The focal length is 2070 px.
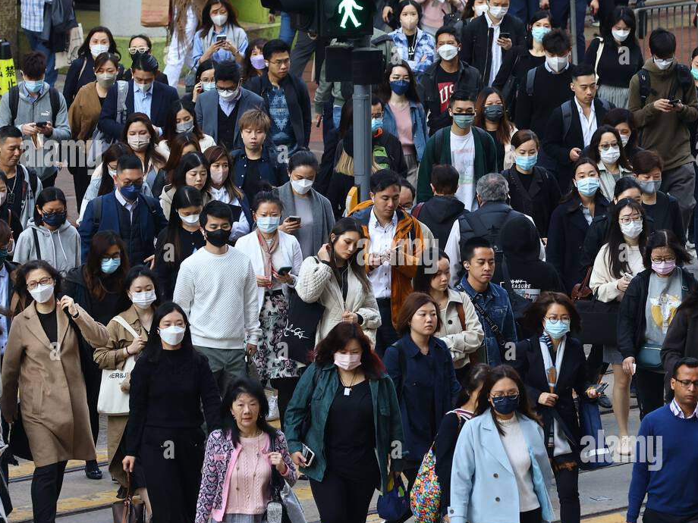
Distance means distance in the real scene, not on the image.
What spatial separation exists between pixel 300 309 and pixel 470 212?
159cm

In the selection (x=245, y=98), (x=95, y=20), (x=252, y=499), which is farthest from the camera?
(x=95, y=20)

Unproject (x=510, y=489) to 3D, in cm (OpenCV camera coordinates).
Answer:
(84, 118, 1071)

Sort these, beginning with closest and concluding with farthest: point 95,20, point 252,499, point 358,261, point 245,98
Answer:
point 252,499 → point 358,261 → point 245,98 → point 95,20

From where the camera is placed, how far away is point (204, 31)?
19.9 m

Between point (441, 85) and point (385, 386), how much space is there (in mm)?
6800

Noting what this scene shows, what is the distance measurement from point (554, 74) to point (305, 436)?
6.93 meters

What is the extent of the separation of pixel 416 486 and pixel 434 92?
7190 millimetres

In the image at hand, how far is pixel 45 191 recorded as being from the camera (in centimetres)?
1434

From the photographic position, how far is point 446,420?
11113mm

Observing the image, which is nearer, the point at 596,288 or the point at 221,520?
the point at 221,520

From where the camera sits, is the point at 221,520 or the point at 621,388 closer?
the point at 221,520

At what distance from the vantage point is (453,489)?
1073 cm

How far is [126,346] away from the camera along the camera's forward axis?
12874 mm

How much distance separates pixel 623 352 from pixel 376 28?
404 inches

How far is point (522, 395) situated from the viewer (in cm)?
1088

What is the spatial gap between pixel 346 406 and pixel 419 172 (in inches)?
186

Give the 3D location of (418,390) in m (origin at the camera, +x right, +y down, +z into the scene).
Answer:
(0.40, 0.74, 11.88)

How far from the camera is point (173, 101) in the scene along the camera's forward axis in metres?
17.5

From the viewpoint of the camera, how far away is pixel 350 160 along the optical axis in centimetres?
1611

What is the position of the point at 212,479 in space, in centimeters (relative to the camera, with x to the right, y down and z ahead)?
(-72, 115, 1096)

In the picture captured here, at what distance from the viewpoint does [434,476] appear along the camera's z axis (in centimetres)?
1120

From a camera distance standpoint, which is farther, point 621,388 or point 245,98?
point 245,98
